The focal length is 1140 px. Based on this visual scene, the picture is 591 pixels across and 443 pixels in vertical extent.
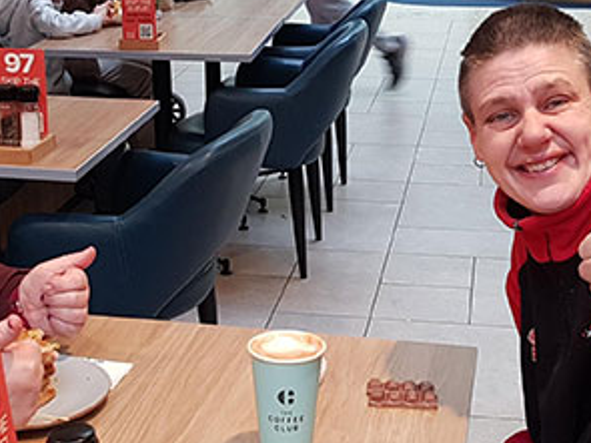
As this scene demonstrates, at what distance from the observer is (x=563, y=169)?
156 centimetres

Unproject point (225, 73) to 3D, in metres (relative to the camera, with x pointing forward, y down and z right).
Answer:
(8.05, -1.04, -0.49)

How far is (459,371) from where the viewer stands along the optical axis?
175 cm

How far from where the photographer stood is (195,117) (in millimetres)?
4612

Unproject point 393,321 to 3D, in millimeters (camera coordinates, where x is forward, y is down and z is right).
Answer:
(3992, 349, 340)

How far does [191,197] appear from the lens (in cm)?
275

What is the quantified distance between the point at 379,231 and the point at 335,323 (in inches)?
39.0

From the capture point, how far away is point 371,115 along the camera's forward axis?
681 cm

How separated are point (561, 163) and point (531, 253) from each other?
0.48 feet

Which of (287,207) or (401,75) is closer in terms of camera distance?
(287,207)

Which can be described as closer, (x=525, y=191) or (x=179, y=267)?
(x=525, y=191)

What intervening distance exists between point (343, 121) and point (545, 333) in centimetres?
394

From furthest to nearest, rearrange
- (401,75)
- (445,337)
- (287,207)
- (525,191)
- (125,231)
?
(401,75) > (287,207) > (445,337) > (125,231) > (525,191)

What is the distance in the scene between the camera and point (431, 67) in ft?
26.6

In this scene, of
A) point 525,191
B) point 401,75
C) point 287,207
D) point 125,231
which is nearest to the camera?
point 525,191

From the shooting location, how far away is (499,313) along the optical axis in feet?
13.4

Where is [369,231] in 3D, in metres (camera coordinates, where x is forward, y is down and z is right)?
(4.91, 0.04, 0.31)

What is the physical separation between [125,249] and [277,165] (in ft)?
5.09

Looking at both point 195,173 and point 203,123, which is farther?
point 203,123

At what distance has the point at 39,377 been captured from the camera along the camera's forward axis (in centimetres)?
142

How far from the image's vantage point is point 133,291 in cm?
276

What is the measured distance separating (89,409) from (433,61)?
695 centimetres

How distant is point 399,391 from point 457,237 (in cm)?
323
